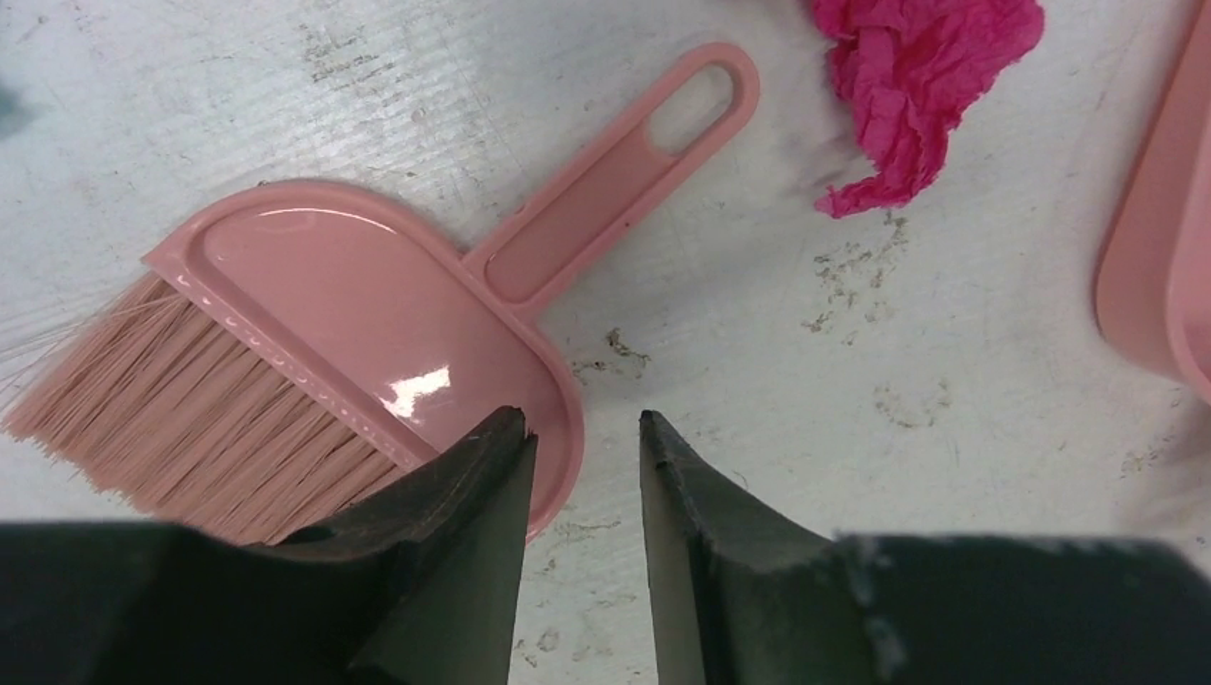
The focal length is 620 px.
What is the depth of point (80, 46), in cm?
13.0
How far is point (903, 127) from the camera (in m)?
0.135
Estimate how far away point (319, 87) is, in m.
0.137
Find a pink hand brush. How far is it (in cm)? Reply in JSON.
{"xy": [317, 343], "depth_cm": 16.1}
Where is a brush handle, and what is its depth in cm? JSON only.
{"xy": [624, 174], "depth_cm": 14.9}
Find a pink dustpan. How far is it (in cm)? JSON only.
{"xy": [389, 320], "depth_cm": 16.0}
